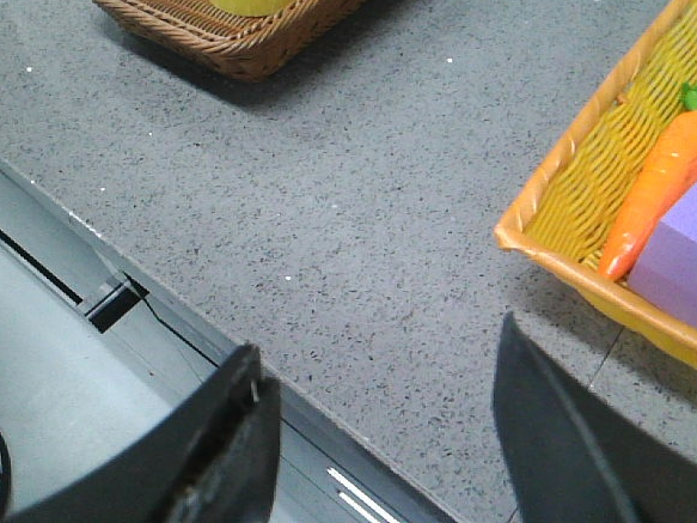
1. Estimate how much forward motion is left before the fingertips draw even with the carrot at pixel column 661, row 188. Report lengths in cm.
23.1 centimeters
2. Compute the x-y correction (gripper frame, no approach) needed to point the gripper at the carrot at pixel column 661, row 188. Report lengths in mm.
right 164 millimeters and down 31 millimeters
